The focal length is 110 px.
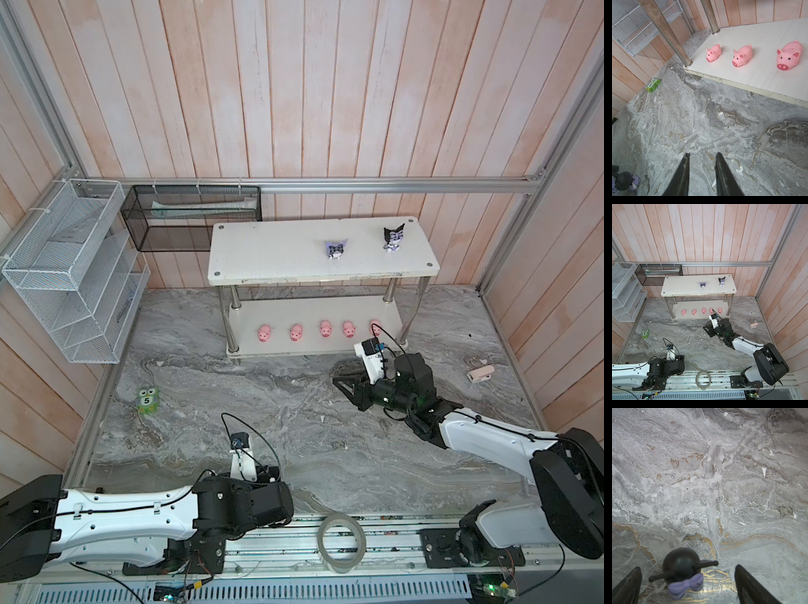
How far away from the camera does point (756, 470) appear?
0.223m

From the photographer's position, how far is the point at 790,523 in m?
0.219

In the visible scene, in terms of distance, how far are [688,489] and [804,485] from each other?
0.779 feet

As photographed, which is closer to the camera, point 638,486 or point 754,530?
point 638,486

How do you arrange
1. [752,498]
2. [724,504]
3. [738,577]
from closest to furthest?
[738,577] < [724,504] < [752,498]

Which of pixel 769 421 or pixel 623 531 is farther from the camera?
pixel 769 421

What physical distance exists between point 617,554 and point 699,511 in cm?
11.3

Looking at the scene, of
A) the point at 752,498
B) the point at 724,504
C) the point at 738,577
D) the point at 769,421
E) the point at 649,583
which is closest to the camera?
the point at 738,577

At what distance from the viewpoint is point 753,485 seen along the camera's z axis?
21.1cm

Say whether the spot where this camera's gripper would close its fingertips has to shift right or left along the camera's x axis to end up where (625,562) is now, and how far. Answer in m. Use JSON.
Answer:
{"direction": "left", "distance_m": 0.078}

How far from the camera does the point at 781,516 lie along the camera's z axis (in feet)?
0.711

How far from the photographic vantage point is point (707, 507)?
0.166 meters

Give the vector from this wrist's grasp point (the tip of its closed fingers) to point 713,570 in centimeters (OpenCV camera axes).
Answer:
(2.2, 2.7, 5.4)

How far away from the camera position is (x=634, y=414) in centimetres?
15.8

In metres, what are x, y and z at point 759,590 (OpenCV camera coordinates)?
(0.029, 0.048, 0.072)

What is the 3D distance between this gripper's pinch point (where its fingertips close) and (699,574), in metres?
0.016

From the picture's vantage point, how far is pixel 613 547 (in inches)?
4.23

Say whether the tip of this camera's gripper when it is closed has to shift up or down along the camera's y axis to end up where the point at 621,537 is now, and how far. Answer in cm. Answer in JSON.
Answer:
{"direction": "up", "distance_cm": 1.7}

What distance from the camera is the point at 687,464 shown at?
172 mm

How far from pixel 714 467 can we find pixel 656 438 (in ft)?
0.341

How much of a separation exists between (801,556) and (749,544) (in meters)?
0.096

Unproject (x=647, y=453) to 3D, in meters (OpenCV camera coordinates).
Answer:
(-0.094, -0.074, 0.151)

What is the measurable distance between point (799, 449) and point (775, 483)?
0.118 m

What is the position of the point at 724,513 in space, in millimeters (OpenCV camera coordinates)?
(20, 11, 175)

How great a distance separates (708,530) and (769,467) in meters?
0.173

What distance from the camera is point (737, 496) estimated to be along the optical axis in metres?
0.192

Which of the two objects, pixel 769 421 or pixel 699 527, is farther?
pixel 769 421
